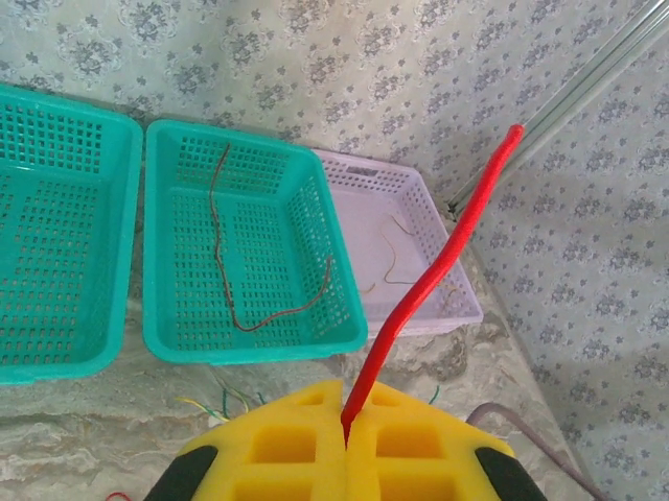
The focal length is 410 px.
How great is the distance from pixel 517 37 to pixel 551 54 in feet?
0.304

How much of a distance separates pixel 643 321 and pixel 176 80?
0.817 meters

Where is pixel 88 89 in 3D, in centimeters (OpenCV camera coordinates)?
(-32.5, -21.0, 52.5)

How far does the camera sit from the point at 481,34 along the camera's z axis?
24.39 inches

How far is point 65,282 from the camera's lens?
488mm

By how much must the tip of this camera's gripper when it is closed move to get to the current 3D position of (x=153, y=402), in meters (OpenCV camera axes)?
(-0.213, 0.137, 0.370)

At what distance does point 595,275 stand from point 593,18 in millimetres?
433

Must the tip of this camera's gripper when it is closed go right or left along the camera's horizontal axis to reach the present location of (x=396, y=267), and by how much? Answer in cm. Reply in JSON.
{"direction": "right", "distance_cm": 10.5}

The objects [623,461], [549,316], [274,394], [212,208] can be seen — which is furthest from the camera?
[549,316]

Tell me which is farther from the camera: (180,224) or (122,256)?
(180,224)

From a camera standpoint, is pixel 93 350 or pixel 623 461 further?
pixel 623 461

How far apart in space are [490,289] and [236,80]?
669mm

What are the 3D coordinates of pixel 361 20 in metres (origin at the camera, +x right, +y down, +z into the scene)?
(0.029, -0.311, 0.549)

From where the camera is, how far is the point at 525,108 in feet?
2.598

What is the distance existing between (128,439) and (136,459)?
0.023 meters

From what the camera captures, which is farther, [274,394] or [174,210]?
[174,210]

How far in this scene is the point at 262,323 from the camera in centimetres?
54.3

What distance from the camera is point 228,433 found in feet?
0.222

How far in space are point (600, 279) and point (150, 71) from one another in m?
0.802

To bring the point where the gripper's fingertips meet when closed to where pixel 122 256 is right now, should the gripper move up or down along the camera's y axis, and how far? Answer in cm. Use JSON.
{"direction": "up", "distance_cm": 3.0}

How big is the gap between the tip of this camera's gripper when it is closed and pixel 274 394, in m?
0.470

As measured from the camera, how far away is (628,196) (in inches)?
27.57

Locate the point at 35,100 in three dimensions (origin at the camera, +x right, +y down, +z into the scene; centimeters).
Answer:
(-36.9, -18.2, 49.1)

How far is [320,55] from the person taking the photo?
0.577 m

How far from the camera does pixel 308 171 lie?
0.667 meters

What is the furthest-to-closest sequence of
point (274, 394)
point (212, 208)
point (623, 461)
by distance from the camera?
point (623, 461)
point (212, 208)
point (274, 394)

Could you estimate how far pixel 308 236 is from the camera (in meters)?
0.643
